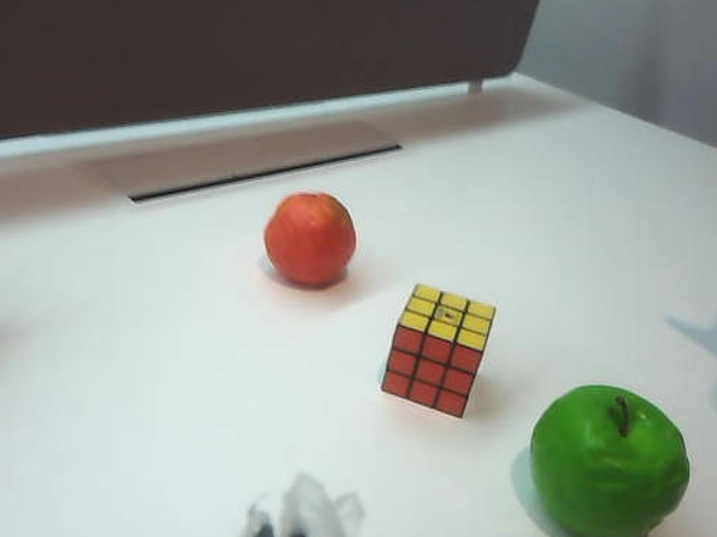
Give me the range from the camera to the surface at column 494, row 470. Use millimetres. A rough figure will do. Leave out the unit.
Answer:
398
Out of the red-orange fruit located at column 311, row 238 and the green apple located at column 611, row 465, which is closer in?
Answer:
green apple
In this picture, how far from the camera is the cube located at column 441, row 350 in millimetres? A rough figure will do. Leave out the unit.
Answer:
411
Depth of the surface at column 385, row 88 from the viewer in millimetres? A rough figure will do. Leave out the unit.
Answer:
945
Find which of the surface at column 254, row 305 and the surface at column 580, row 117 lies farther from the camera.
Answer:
surface at column 580, row 117
